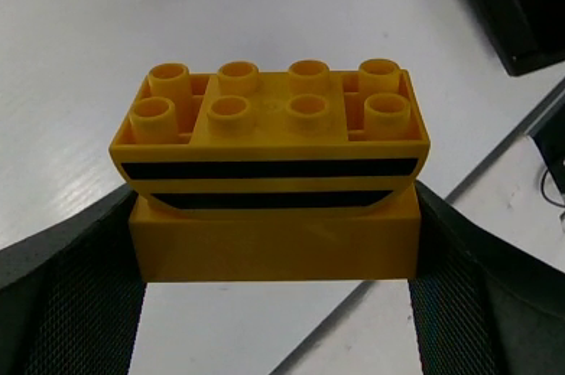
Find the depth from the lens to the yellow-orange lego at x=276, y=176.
The camera is 11.1 centimeters from the yellow-orange lego at x=276, y=176.
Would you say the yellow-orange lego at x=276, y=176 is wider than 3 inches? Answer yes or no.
No
